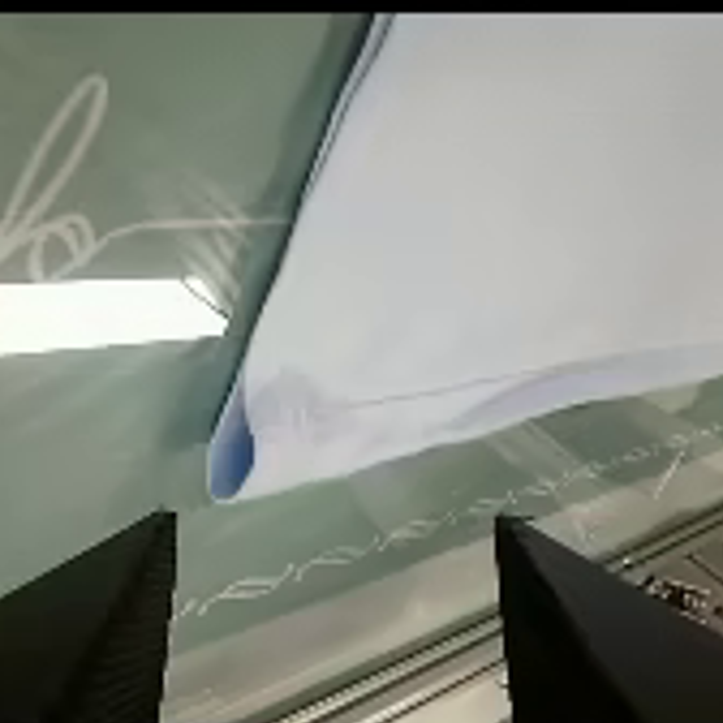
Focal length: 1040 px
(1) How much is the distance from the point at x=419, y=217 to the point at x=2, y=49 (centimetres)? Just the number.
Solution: 10.9
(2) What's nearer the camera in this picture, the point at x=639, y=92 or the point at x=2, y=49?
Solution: point at x=2, y=49
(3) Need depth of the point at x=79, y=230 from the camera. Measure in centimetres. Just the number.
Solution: 17.7
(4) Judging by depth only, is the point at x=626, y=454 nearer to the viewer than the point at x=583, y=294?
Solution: no
